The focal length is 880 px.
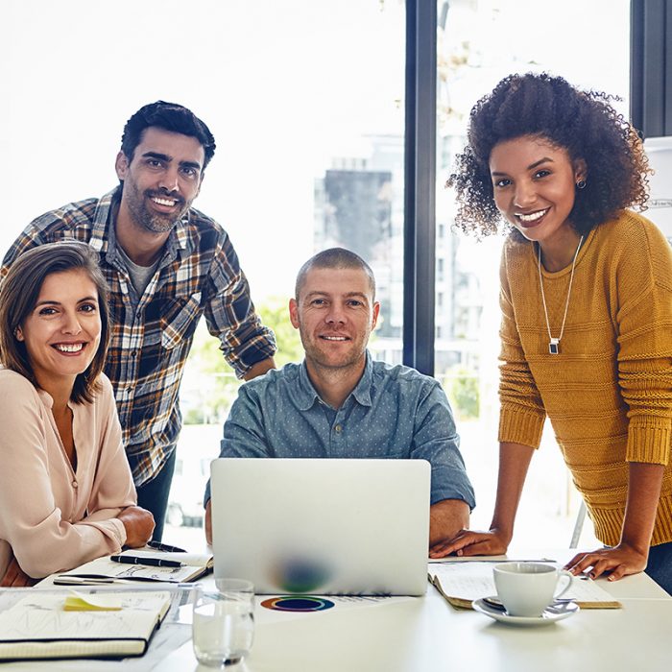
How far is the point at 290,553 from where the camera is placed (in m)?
1.29

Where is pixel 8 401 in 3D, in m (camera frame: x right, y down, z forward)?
(-0.65, 0.13, 1.75)

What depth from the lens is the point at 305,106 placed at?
3070 millimetres

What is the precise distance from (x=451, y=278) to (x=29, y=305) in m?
1.45

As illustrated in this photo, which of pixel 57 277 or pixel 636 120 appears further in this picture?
pixel 636 120

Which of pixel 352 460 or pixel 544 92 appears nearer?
pixel 352 460

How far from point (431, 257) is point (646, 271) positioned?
1.18m

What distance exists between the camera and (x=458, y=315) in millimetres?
2941

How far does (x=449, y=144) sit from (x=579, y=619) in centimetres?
197

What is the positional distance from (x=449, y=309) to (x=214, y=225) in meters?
0.84

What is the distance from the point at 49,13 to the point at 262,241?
114 centimetres

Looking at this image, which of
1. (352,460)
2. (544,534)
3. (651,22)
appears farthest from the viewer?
(544,534)

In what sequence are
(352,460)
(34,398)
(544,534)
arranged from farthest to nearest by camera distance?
(544,534)
(34,398)
(352,460)

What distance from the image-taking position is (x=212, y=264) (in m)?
2.54

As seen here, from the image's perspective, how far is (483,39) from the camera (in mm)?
2984

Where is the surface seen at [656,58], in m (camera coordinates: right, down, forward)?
(1.04, -0.90, 2.84)

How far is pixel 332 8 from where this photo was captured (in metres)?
3.06

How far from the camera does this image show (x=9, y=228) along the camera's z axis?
10.2ft

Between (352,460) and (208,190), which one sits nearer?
(352,460)

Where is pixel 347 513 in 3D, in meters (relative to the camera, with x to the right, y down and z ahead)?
(0.02, 0.26, 1.27)

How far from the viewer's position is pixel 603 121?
1868mm

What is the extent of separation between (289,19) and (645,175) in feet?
5.25

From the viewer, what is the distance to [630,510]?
5.38 ft
